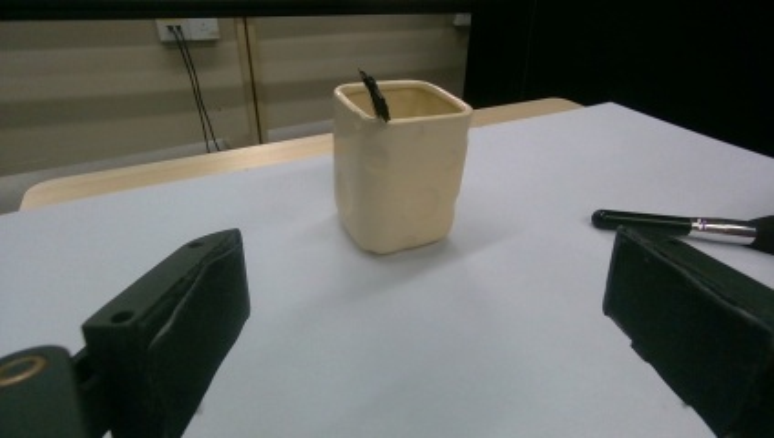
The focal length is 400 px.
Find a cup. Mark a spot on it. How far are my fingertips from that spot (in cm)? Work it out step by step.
Where the fingertips would meet: pixel (421, 245), depth ≈ 11.4 cm
Cup: pixel (398, 157), depth ≈ 25.1 cm
Forward = object depth - fingertip depth = 25.1 - 11.4 = 13.7 cm
Right of the fingertips ≈ -0.3 cm
Down from the fingertips ≈ -4.6 cm
Straight-line distance = √(forward² + right² + down²) = √(13.7² + (-0.3)² + (-4.6)²) = 14.5 cm
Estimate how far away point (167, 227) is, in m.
0.32
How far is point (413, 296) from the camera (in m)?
0.27
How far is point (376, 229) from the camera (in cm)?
28.2
